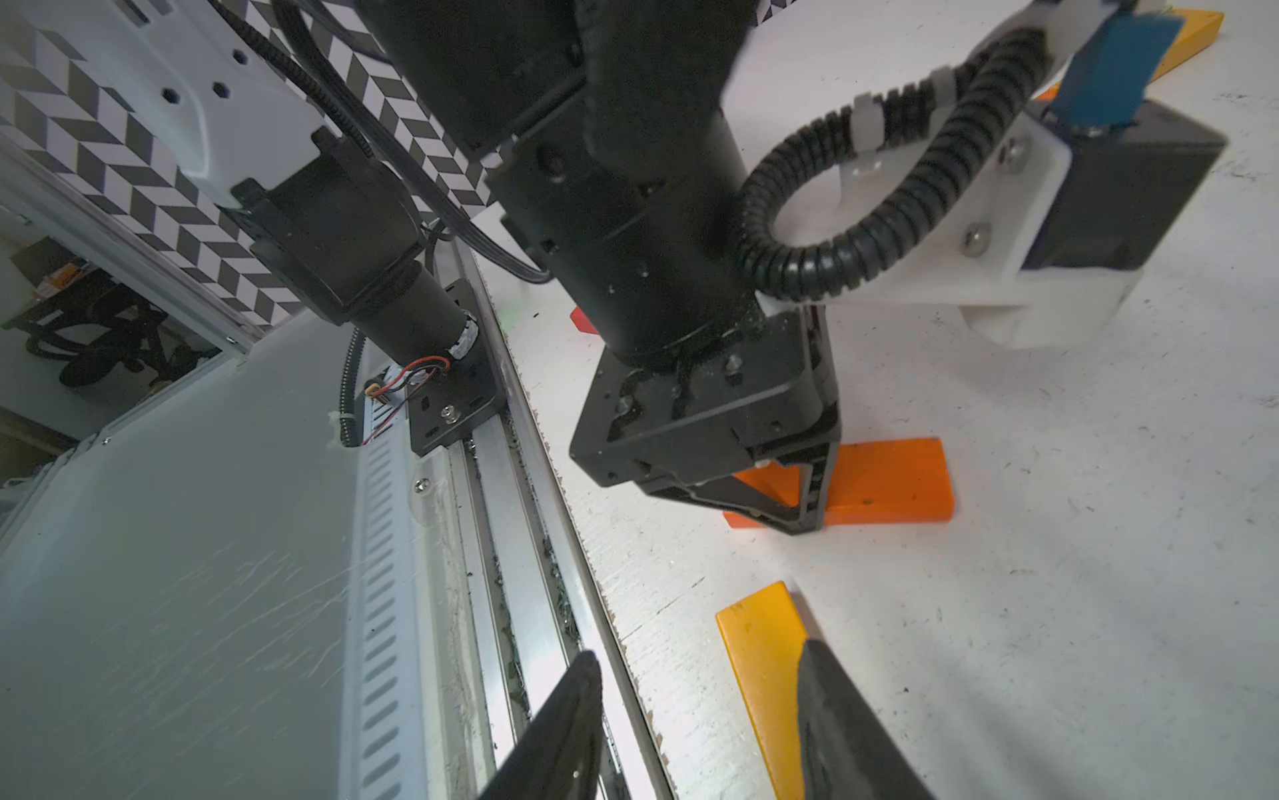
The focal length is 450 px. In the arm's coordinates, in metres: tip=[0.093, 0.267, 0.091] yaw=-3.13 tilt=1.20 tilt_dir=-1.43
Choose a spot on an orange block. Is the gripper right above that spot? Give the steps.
Orange block: at (890, 481)
Where the gripper would land: (745, 725)
Error right in the image ≈ 0.064 m
Error up in the image ≈ 0.070 m
Image right, in the arm's axes = (cos(yaw), sin(yaw)) = (cos(-3.13), sin(-3.13)) = (-1.000, -0.012)
Image up, in the arm's axes = (-sin(yaw), cos(yaw)) = (0.012, -1.000)
Move = error right × image right + error up × image up = 0.064 × (-1.000, -0.012) + 0.070 × (0.012, -1.000) = (-0.063, -0.071) m
Goal = tip + move = (0.093, 0.267) + (-0.063, -0.071) = (0.030, 0.196) m
Length of the move = √((-0.063)² + (-0.071)²) = 0.095 m
Lined up (within 0.02 m)? 0.095 ≥ 0.02, so no
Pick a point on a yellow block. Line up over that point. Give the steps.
Yellow block: at (761, 629)
Where the gripper would land: (745, 725)
Error right in the image ≈ 0.009 m
Error up in the image ≈ 0.026 m
Image right, in the arm's axes = (cos(yaw), sin(yaw)) = (cos(-3.13), sin(-3.13)) = (-1.000, -0.012)
Image up, in the arm's axes = (-sin(yaw), cos(yaw)) = (0.012, -1.000)
Move = error right × image right + error up × image up = 0.009 × (-1.000, -0.012) + 0.026 × (0.012, -1.000) = (-0.009, -0.026) m
Goal = tip + move = (0.093, 0.267) + (-0.009, -0.026) = (0.084, 0.241) m
Length of the move = √((-0.009)² + (-0.026)²) = 0.028 m
Lined up before the move (within 0.02 m)? 0.028 ≥ 0.02, so no
